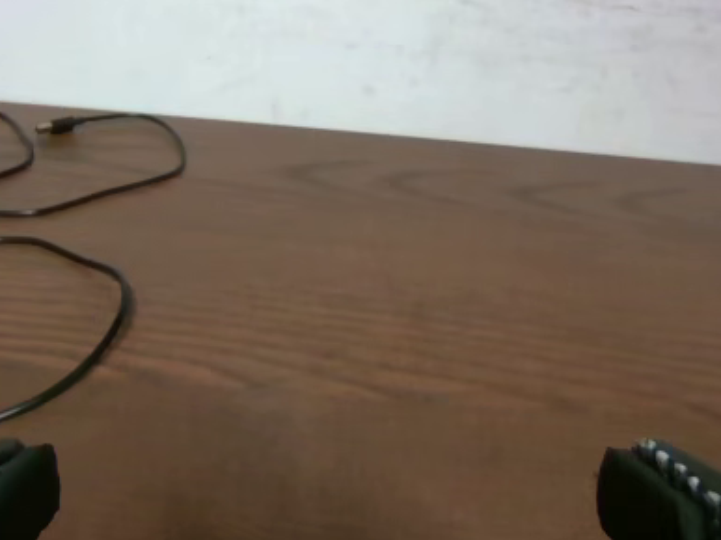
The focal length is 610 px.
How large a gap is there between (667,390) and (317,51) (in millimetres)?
403

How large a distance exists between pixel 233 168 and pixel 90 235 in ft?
0.472

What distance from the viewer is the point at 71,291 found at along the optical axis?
358mm

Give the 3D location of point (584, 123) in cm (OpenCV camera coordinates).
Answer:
(21.8, -14.3, 60.0)

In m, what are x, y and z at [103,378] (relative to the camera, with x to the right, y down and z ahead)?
(-0.132, 0.056, 0.305)

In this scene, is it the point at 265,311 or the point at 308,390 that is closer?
the point at 308,390

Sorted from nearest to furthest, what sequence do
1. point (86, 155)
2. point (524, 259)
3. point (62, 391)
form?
point (62, 391) → point (524, 259) → point (86, 155)

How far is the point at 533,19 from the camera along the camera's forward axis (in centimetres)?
54.6

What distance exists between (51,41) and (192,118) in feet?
0.475

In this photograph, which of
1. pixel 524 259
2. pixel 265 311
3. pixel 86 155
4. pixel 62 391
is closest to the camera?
pixel 62 391

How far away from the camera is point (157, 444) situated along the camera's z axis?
0.277 meters

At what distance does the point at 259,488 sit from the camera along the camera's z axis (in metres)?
0.265

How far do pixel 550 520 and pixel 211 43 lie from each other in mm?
480

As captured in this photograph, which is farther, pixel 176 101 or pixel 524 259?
pixel 176 101

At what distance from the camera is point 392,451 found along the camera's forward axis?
29.0cm

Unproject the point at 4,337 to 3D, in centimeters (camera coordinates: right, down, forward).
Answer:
(-19.4, 3.7, 32.0)

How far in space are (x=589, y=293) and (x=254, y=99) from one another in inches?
14.00

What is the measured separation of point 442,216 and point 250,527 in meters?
0.295

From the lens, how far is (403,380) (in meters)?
0.328

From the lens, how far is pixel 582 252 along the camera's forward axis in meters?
0.460

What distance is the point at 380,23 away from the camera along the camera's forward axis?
0.545 metres

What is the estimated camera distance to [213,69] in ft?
1.853

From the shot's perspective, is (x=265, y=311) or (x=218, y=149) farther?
(x=218, y=149)
